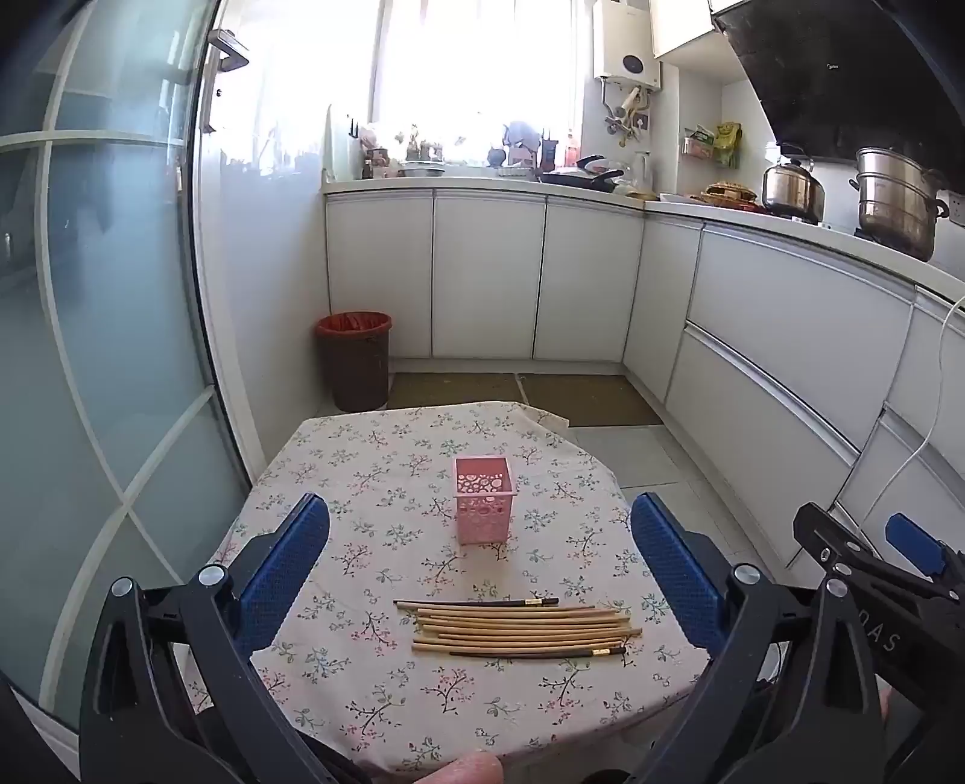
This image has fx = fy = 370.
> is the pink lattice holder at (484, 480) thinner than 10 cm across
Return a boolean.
True
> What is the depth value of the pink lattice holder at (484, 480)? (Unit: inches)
About 20.1 in
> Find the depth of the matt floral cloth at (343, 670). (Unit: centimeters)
About 29.8 cm
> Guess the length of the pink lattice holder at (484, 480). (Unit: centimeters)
About 11.9 cm
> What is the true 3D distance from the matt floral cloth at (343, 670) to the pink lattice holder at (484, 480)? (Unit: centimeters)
About 31.6 cm
